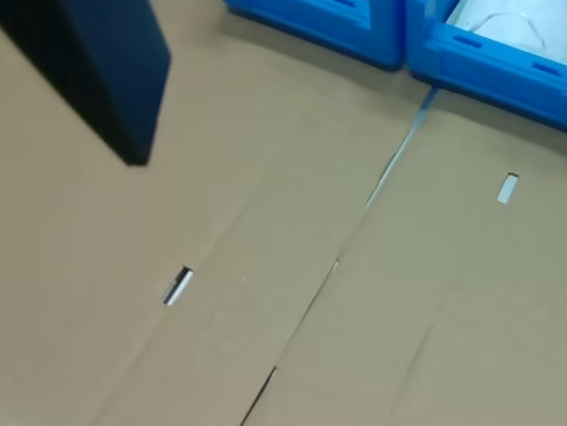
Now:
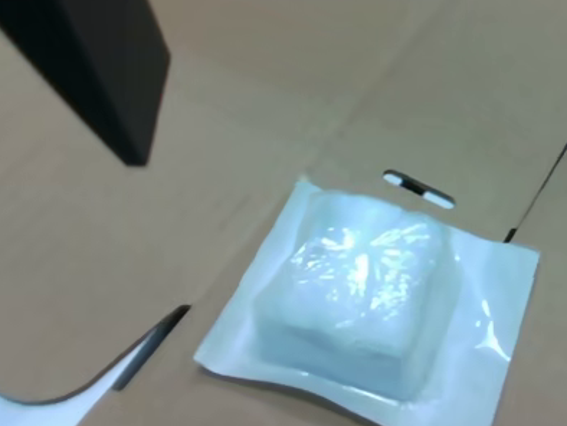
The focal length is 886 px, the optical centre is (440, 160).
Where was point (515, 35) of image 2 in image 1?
[205, 353]
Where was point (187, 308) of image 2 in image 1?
out of view
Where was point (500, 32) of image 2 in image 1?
[194, 352]
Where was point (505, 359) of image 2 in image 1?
out of view
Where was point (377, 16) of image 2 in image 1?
[105, 348]
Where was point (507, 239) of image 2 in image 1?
out of view
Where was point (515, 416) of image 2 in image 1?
out of view
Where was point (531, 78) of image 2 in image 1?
[211, 392]
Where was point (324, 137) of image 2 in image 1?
out of view
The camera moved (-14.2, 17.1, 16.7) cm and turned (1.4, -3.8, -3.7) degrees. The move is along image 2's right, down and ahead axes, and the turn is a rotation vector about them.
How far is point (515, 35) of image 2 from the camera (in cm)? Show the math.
Same point in image 1: (205, 353)
Lens distortion: small
With the camera's turn undone = (205, 353) rotated by (-1.4, 3.8, 3.7) degrees = (253, 359)
Disparity in y = 359 - 35 = 324 px
Pixels from centre = 359 - 160 = 199 px
Depth = (focal length × move down - pixels from centre × move ahead) / disparity = (886 × 17.1 - 199 × 16.7) / 324 = (15150.6 - 3323.3) / 324 = 11827.3 / 324 = 36.5 cm
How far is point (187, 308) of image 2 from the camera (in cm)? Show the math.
Same point in image 1: out of view, so can't triangulate
Depth ≈ 27.6 cm
